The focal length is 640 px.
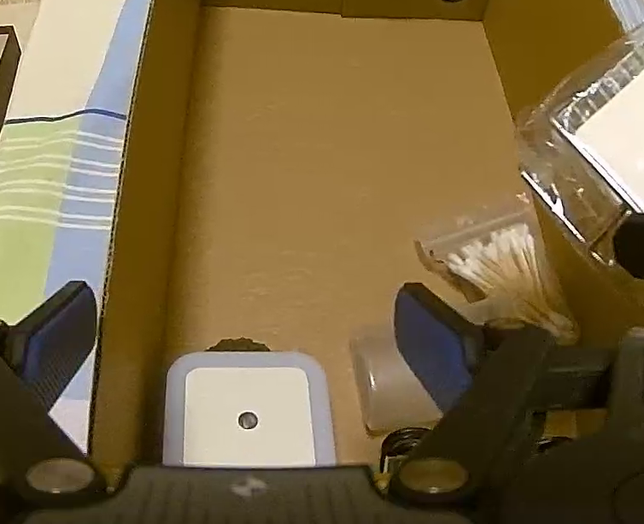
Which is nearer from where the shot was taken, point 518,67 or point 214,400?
point 214,400

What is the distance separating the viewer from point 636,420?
71 mm

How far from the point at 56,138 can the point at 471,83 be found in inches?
10.50

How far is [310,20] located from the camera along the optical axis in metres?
0.41

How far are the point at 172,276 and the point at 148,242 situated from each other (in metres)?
0.07

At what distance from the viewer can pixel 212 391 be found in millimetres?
245

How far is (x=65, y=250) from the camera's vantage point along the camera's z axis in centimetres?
31.8

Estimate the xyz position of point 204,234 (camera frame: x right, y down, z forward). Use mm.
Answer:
(-62, -14, 332)

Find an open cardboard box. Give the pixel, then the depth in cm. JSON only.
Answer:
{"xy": [137, 145], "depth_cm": 21.3}

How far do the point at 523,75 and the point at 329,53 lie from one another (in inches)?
5.03

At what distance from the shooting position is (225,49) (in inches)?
15.49

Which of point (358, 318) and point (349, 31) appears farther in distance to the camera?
point (349, 31)

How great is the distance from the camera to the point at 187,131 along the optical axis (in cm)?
36.1

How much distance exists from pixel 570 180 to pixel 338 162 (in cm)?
20.4

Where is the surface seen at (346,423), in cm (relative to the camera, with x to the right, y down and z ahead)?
(1.3, 7.7, 29.7)

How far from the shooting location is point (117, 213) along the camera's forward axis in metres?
0.19

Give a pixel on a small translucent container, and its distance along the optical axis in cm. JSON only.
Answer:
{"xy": [377, 385], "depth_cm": 29.8}

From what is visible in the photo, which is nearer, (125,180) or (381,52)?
(125,180)

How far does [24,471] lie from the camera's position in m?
0.06
